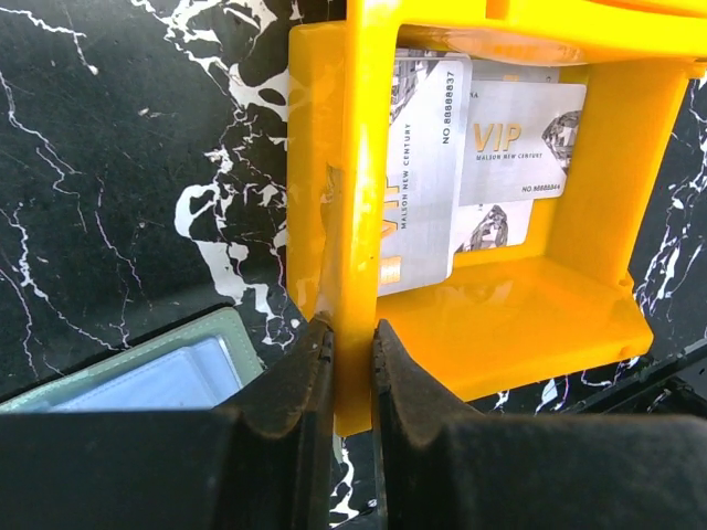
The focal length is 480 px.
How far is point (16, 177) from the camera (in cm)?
14.6
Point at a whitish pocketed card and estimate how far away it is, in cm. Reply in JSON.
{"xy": [429, 109], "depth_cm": 16.9}
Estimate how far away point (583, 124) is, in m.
0.23
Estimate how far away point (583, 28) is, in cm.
12.2
